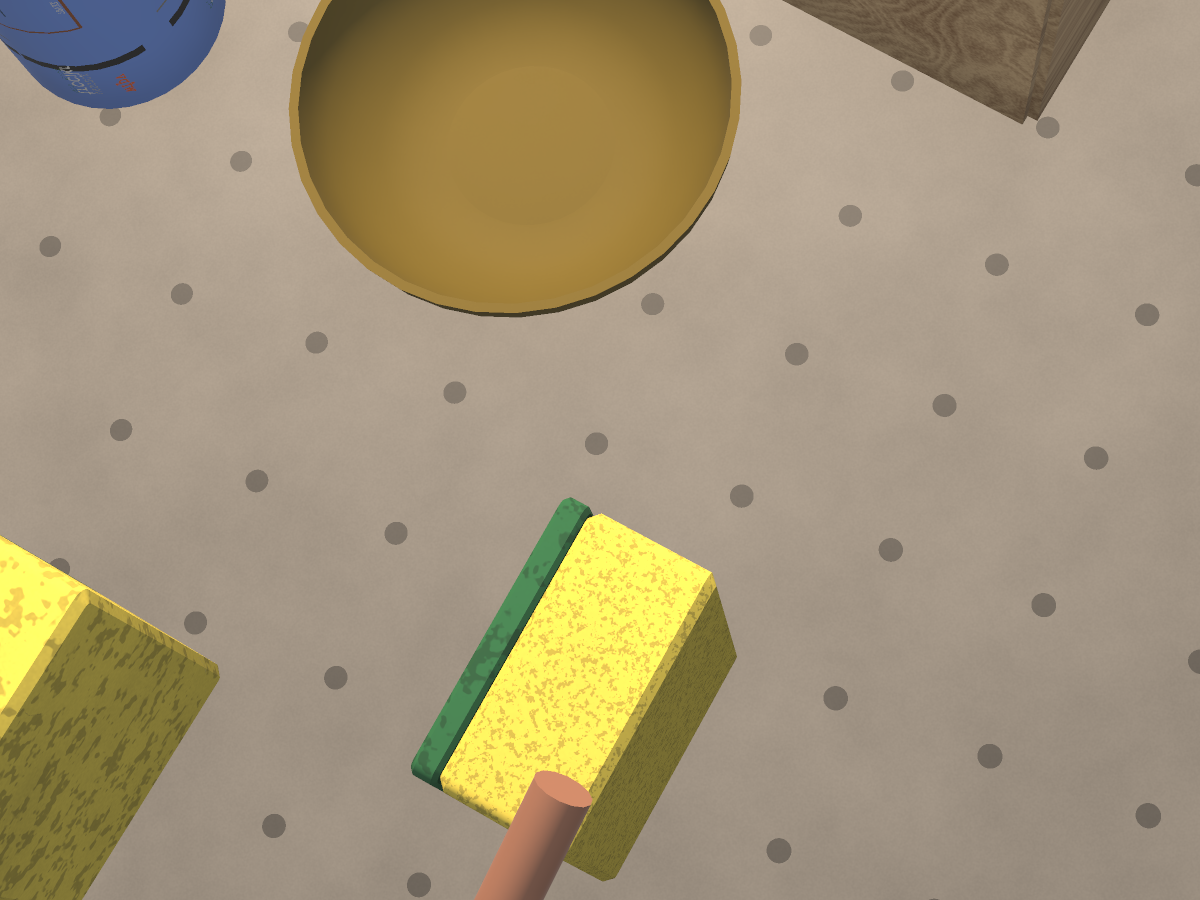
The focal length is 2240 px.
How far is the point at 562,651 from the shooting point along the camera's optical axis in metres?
0.432

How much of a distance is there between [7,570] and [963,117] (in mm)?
399

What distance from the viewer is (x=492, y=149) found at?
0.735m

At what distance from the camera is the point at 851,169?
725 mm

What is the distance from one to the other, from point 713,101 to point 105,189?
0.679 ft

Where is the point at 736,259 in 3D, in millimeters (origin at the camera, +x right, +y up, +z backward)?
(44, 61, -721)

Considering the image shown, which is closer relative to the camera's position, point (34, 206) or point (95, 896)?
point (95, 896)

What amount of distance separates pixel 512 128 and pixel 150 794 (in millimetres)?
243

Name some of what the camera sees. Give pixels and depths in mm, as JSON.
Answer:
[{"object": "bowl", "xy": [513, 141], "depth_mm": 735}]

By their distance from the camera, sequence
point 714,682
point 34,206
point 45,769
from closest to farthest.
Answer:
1. point 45,769
2. point 714,682
3. point 34,206

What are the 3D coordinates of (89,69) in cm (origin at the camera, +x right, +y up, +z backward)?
(-16.4, 12.2, -71.9)

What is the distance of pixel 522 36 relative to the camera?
74.2cm

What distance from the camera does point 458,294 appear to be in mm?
702

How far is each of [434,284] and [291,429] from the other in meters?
0.068

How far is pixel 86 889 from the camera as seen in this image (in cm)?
50.8

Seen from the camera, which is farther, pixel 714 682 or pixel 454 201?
pixel 454 201

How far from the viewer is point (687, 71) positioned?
71.9cm

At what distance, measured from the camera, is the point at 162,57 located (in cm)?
72.9
